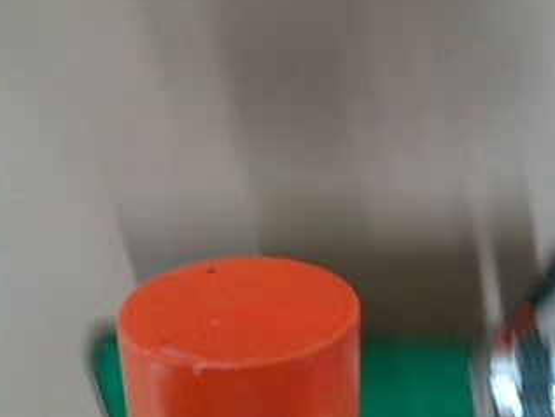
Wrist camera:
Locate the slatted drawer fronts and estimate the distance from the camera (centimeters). I can't find the slatted drawer fronts in this picture.
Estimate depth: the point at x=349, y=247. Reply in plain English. I'd say 28.9 centimeters.
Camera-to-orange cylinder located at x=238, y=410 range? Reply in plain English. Roughly 10.3 centimeters.
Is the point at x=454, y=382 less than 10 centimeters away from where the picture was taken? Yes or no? No.
